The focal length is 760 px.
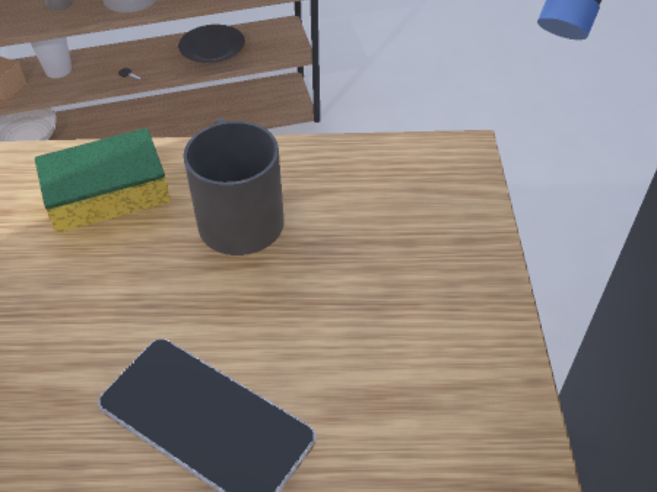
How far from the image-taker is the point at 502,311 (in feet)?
2.100

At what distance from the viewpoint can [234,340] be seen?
0.622 m

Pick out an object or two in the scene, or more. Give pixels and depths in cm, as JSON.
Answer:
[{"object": "sponge", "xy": [101, 180], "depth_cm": 69.5}, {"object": "phone", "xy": [209, 425], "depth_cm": 56.2}, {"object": "mug", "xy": [235, 205], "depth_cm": 63.5}]

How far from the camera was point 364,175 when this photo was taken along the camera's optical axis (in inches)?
29.57

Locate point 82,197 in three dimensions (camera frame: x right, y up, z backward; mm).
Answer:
(-224, 44, -683)

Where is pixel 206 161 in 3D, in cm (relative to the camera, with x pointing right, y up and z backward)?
(-11.1, 7.7, -68.6)

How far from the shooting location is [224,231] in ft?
2.168

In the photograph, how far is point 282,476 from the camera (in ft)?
1.755

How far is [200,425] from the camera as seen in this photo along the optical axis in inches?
22.11

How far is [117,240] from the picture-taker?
2.288 ft

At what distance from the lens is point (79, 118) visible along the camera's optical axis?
180.1 centimetres
